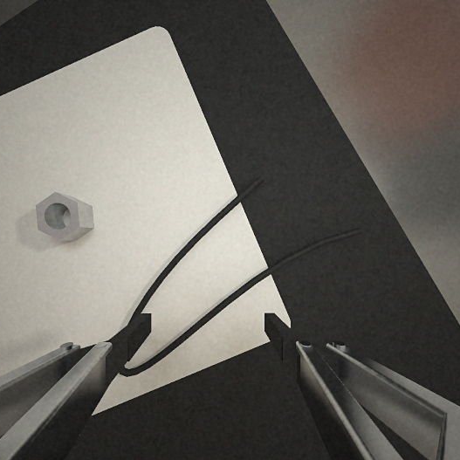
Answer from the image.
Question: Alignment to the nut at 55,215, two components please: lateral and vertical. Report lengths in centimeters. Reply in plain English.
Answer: Jog 15.0 cm left and 8.3 cm up.

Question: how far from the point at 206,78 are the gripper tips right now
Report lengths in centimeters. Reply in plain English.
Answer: 22.6 cm in a straight line.

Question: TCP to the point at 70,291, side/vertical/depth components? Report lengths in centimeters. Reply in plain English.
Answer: The fingertips need to go 14.5 cm left, 0.6 cm up and 6.5 cm forward.

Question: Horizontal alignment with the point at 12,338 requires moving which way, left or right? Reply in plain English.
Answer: Should be left.

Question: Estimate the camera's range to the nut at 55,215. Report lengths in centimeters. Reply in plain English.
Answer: 18.0 cm.

